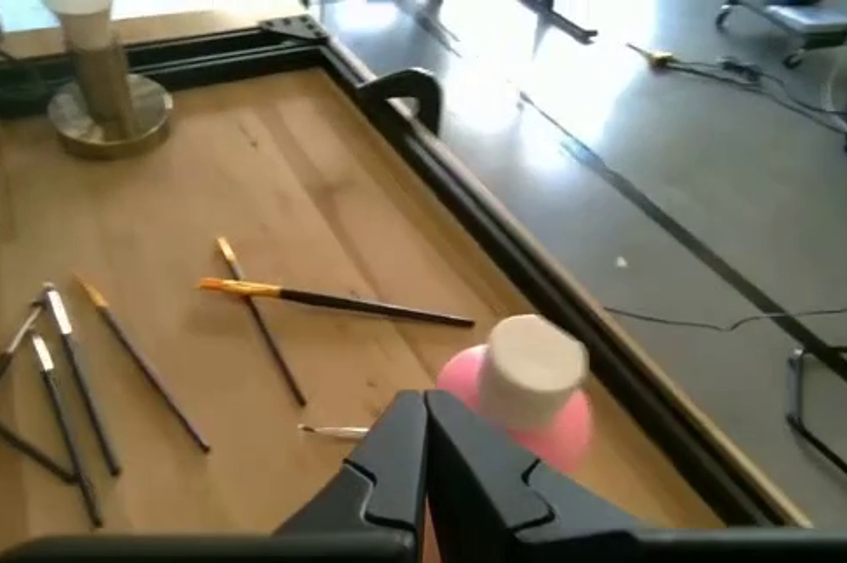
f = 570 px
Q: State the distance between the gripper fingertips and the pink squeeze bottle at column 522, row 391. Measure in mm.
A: 47 mm
